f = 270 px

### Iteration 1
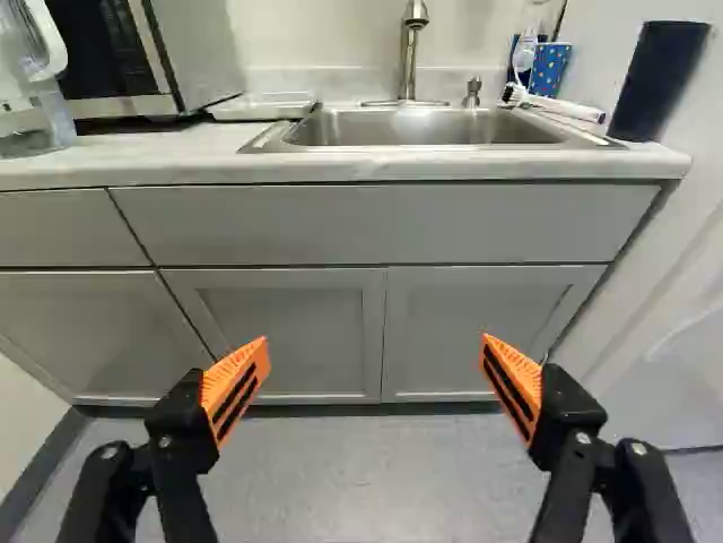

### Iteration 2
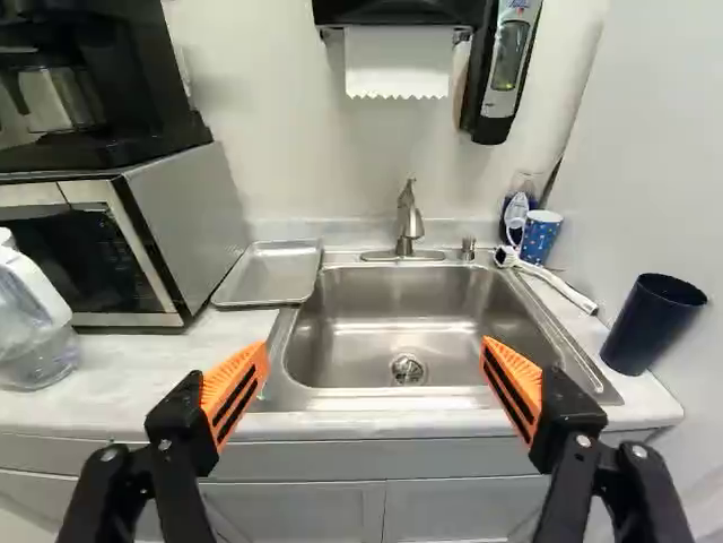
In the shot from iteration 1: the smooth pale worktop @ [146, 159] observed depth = 0.409 m
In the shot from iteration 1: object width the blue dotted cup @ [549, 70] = 0.077 m
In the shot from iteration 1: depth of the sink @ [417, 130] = 0.787 m
